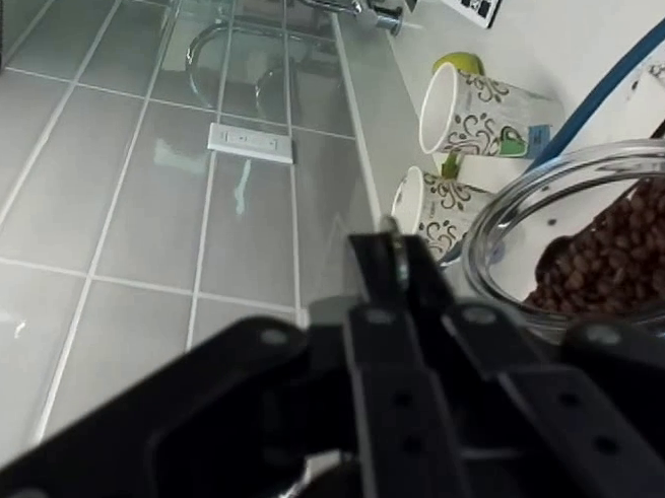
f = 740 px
What's the camera-distance offset of the spot at (23, 214) beyond the spot at (640, 270)? 34.3 cm
What's the camera-distance offset of the spot at (237, 172) beyond the spot at (663, 5)? 31.1 cm
What's the camera-distance offset of the spot at (80, 126) beyond the spot at (177, 324)? 23.4 cm
What depth would a depth sensor at the camera report for the spot at (227, 109)? 105.3 cm
